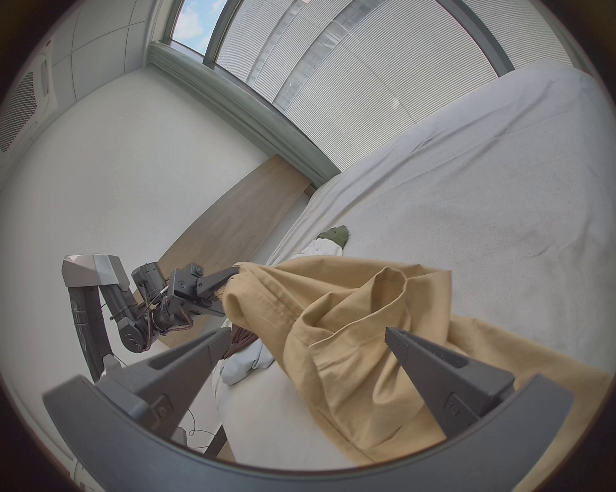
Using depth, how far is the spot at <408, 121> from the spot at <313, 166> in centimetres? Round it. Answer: Approximately 75 centimetres.
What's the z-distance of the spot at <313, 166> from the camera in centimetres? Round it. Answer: Approximately 123 centimetres.
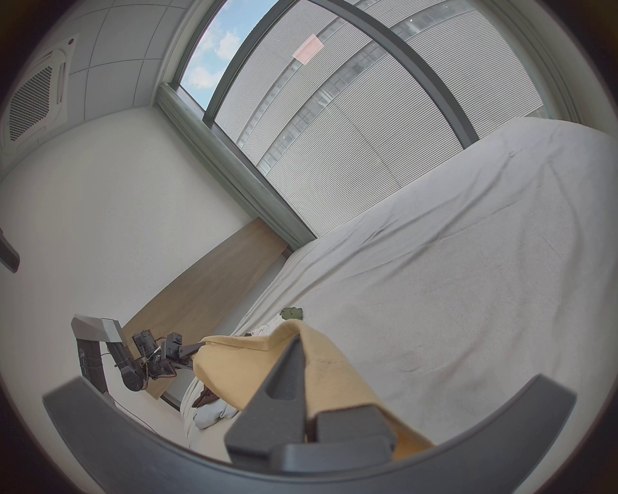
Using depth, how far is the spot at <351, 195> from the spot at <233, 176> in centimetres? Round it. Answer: Approximately 99 centimetres.
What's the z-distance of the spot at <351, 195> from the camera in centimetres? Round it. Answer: Approximately 118 centimetres.
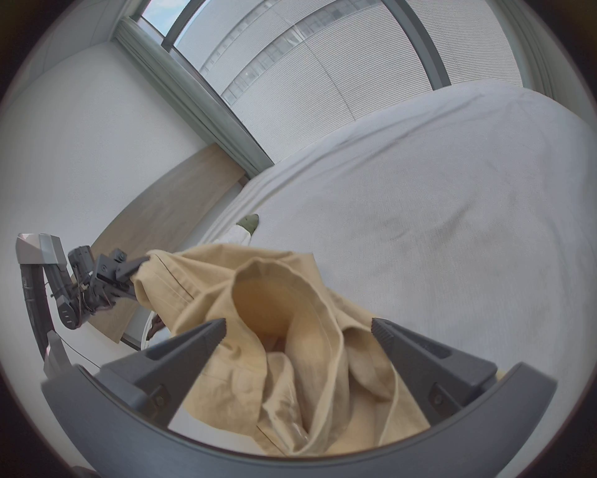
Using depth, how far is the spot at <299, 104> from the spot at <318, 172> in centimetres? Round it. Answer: Approximately 86 centimetres.
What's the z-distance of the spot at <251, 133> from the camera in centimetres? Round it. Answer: Approximately 115 centimetres.
